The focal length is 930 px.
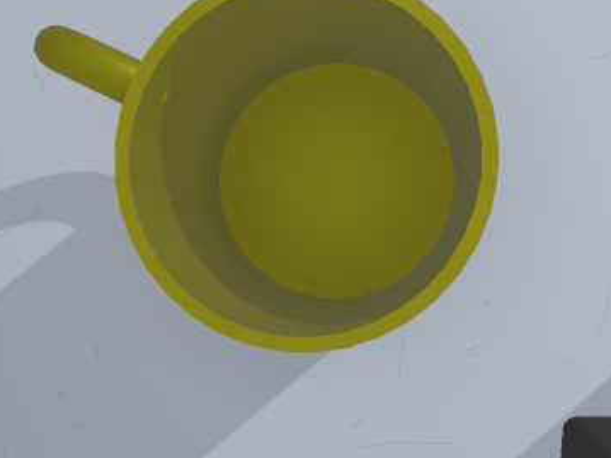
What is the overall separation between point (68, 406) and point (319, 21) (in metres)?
0.143

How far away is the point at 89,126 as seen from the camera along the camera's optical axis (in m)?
0.279

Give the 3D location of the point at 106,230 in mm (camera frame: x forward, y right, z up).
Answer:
(279, -60, 0)

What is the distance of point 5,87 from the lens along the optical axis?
282 mm

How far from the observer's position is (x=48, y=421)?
0.281 metres

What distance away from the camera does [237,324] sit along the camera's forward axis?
0.585 ft

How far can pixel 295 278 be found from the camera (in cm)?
26.9

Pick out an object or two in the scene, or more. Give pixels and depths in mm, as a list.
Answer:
- mug (298, 154): 269 mm

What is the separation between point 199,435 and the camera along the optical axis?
0.907ft

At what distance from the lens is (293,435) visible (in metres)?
0.274

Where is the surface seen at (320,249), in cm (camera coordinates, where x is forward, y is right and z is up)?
(26.8, 0.4, -0.6)

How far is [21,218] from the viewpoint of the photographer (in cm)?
28.2
